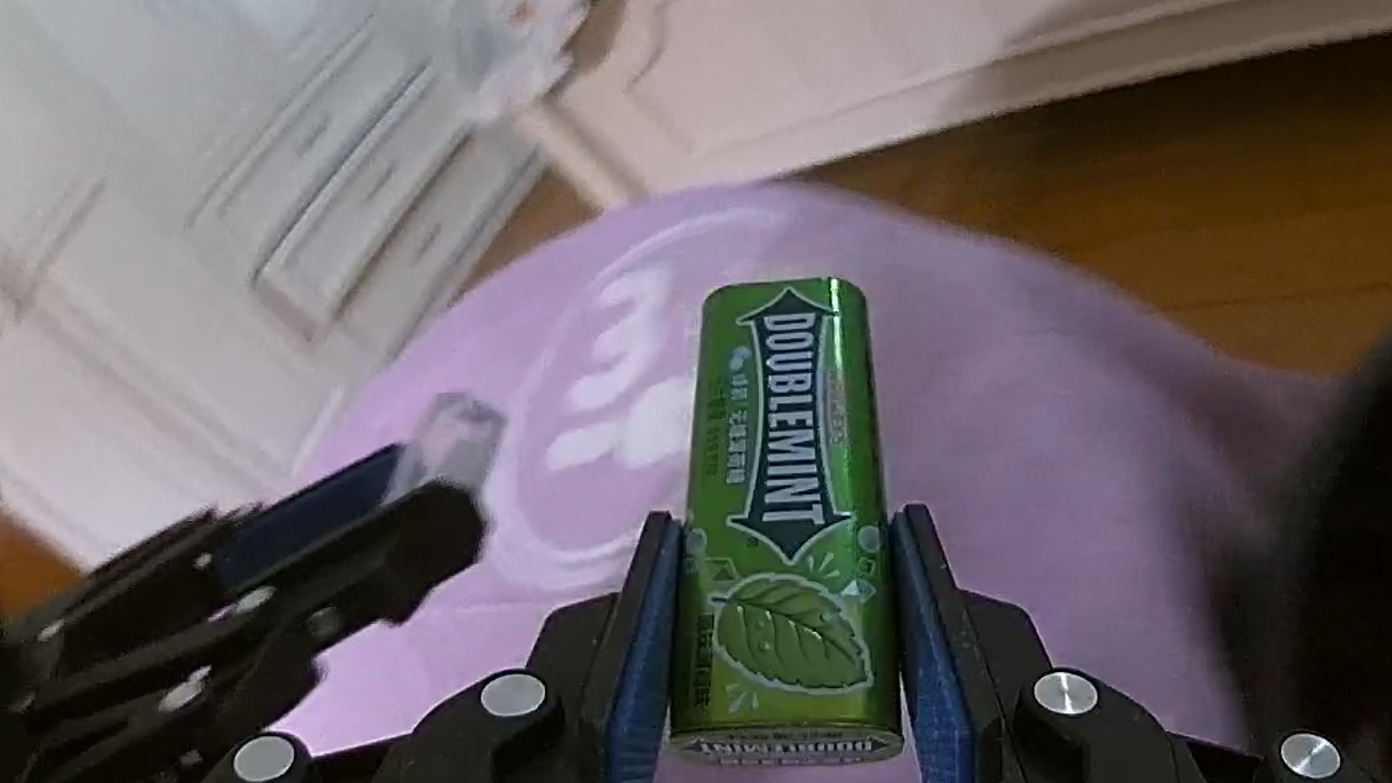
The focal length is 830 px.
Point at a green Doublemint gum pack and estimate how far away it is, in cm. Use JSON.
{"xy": [787, 509], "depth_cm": 11.3}
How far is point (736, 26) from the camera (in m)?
1.028
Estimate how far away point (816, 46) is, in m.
1.020
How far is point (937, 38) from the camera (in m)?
0.946
